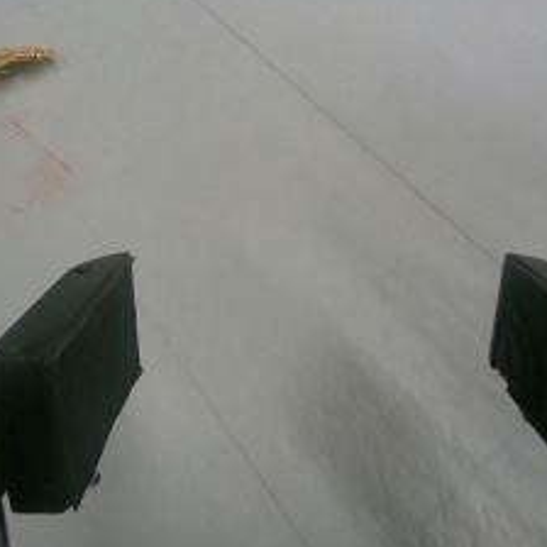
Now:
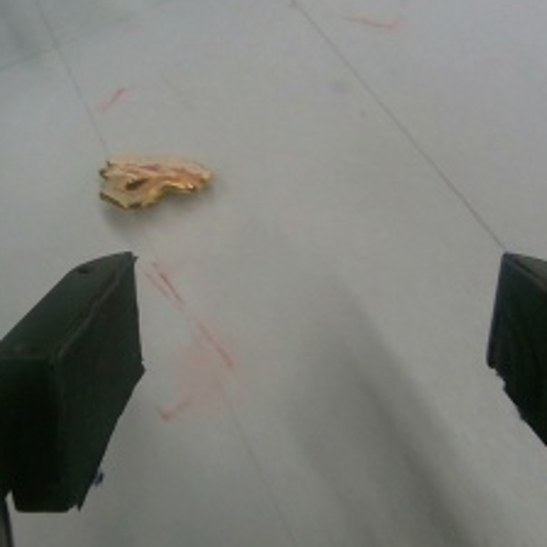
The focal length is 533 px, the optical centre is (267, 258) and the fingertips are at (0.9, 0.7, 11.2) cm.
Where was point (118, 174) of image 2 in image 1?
out of view
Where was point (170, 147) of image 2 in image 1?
[19, 40]
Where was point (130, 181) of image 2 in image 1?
out of view
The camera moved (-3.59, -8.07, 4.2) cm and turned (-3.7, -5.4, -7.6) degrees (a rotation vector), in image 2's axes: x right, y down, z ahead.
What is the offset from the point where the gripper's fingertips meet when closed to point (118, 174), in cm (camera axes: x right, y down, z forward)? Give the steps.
In image 1: out of view, so can't triangulate
Depth ~ 17.1 cm
Right of the camera = (x - centre x) * depth / focal length = (118 - 267) * 17.1 / 533 = -4.8 cm
Down from the camera = (y - centre y) * depth / focal length = (174 - 258) * 17.1 / 533 = -2.7 cm
Offset = (right, down, depth) - fingertips = (-4.8, -2.7, 17.1) - (0.9, 0.7, 11.2) = (-5.7, -3.4, 5.9) cm
Is that point where the fingertips would close? no
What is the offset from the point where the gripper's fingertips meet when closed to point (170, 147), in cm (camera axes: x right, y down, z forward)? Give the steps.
In image 1: (19, 40)
Lens distortion: small
With the camera's turn undone = (19, 40) rotated by (3.7, 5.4, 7.6) degrees = (104, -20)
Shift in y = -20 - 147 = -167 px
Pixels from centre = -20 - 258 = -278 px
Depth = (focal length * move down - pixels from centre * move ahead) / shift = (533 * (-8.07) - (-278) * 4.2) / (-167) = (-4301.31 - (-1167.6)) / (-167) = -3133.71 / (-167) = 18.8 cm
Right of the camera = (x - centre x) * depth / focal length = (170 - 267) * 18.8 / 533 = -3.4 cm
Down from the camera = (y - centre y) * depth / focal length = (147 - 258) * 18.8 / 533 = -3.9 cm
Offset = (right, down, depth) - fingertips = (-3.4, -3.9, 18.8) - (0.9, 0.7, 11.2) = (-4.3, -4.6, 7.6) cm
Is that point where the fingertips would close? no
